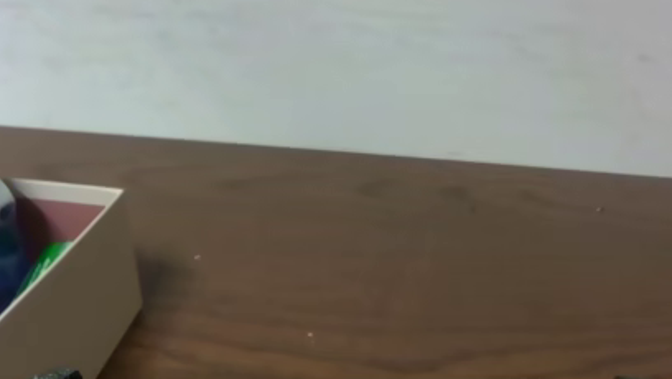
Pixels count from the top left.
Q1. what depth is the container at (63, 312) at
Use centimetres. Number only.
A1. 26.5

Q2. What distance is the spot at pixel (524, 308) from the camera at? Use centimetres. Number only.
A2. 38.7

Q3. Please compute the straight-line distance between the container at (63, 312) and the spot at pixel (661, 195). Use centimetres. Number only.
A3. 57.8

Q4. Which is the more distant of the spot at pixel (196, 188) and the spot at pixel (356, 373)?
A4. spot at pixel (196, 188)

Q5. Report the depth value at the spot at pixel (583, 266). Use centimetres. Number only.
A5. 44.1

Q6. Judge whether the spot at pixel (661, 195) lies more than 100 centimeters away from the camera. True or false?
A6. false

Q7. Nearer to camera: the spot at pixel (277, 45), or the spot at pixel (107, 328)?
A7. spot at pixel (107, 328)

